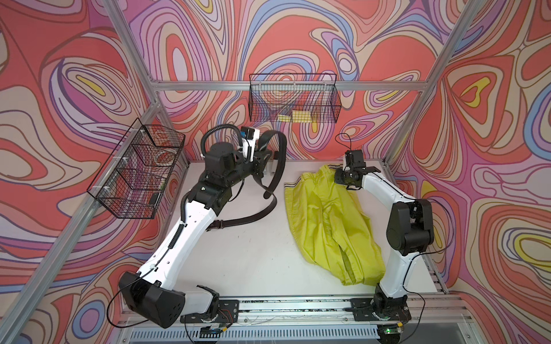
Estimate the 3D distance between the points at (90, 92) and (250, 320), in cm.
89.5
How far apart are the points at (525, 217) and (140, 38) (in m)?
1.352
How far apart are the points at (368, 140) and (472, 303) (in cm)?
80.6
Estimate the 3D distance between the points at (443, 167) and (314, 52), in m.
0.691
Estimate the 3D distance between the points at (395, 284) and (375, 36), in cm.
87.5
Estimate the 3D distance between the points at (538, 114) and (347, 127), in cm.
66.2
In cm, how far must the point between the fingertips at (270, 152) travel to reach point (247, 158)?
10.3
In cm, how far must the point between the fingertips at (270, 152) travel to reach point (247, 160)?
11.0
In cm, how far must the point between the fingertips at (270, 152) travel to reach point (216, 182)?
22.0
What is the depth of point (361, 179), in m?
0.710
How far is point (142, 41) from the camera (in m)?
0.792
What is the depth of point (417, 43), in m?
0.812
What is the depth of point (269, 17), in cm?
76.0
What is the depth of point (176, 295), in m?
0.414
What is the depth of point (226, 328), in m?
0.711
